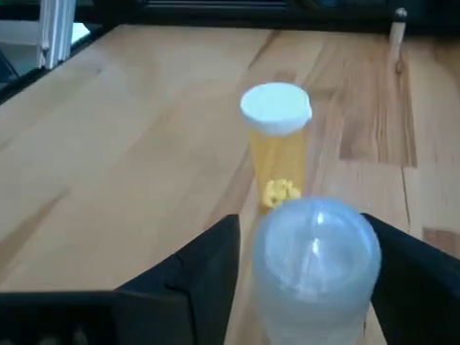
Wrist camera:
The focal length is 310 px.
The lateral move that lines the hand up with the yellow bottle at x=276, y=144 is 0.01 metres to the left.
The forward offset of the yellow bottle at x=276, y=144 from the gripper's fingertips along the gripper's pointing direction is 0.02 metres.
